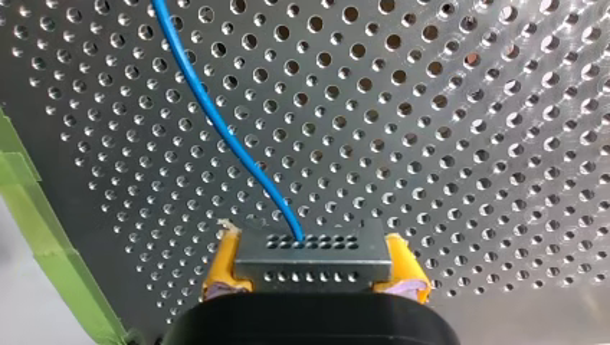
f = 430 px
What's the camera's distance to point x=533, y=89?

The depth is 24.6 cm.

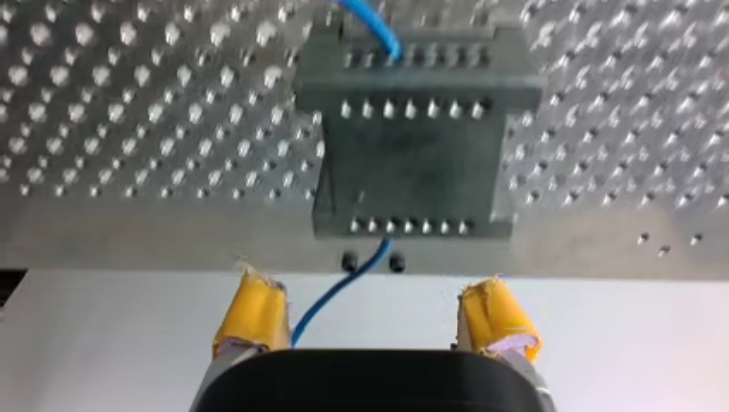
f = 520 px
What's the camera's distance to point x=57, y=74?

The depth is 24.1 cm.

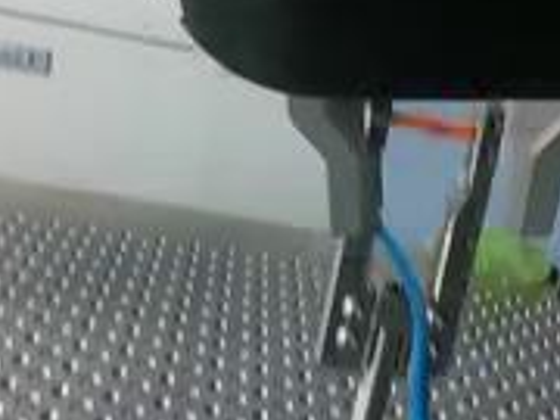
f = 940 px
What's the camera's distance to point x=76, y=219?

The depth is 56.7 cm.

